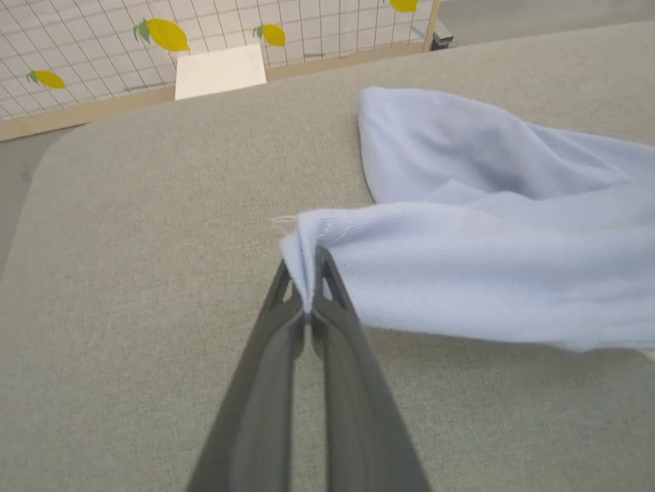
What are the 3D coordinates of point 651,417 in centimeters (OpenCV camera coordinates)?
(23.7, 12.6, 25.5)

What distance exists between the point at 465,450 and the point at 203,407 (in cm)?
19.2

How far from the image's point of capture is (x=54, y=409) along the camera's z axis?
248mm

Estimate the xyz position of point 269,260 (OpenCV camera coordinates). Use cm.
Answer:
(-5.1, 1.2, 29.2)

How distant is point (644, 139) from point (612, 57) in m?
0.151

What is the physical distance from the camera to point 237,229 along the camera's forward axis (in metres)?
0.307

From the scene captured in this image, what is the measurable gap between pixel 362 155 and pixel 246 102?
0.172 metres

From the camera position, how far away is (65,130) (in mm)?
877

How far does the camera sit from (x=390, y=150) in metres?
0.325

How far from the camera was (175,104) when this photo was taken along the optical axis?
41.0cm

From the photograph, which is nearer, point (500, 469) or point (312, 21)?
point (500, 469)

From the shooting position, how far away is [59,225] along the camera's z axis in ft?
1.073

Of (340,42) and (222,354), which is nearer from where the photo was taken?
(222,354)

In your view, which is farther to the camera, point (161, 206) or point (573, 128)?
point (573, 128)

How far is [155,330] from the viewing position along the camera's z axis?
0.270 metres

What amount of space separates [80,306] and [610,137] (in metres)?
0.547

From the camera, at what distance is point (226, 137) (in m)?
0.366
